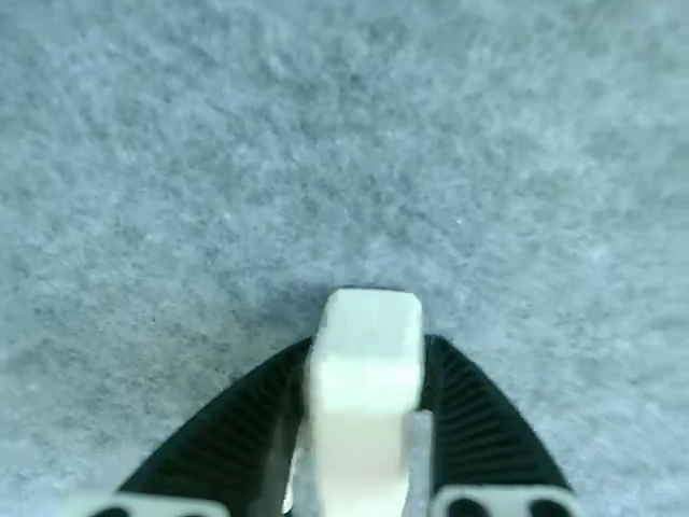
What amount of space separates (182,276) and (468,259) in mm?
81

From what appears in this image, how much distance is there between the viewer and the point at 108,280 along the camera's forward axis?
14.4 cm

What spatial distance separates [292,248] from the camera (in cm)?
13.2

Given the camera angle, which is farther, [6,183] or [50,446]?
[50,446]

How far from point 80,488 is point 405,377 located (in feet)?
0.501

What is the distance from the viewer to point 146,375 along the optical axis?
0.158 metres

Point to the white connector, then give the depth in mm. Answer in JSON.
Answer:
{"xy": [366, 317], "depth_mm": 121}

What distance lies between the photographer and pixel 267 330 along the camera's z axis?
146 millimetres

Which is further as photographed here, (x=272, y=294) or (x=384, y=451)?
(x=272, y=294)

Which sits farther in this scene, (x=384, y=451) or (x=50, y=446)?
(x=50, y=446)

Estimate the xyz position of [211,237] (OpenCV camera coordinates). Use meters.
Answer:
(-0.040, -0.006, 0.133)

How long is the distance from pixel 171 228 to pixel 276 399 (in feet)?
0.197

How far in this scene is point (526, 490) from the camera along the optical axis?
0.261 feet

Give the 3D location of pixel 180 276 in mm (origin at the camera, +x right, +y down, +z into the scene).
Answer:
(-51, 5, 141)

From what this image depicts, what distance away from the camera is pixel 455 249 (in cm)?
12.8

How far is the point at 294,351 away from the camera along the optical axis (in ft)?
0.388

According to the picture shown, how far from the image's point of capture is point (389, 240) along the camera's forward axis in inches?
5.06

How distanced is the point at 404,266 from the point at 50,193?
0.099 m
